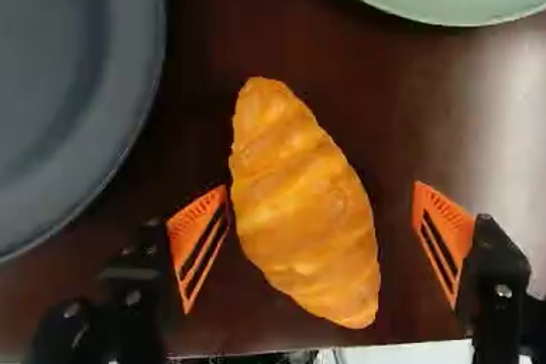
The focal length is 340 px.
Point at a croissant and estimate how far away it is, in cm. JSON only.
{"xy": [299, 199], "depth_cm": 15.1}
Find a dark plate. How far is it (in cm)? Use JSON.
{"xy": [11, 31], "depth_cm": 16.0}
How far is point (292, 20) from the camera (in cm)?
18.6
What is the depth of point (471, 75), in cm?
20.5
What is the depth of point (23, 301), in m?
0.176
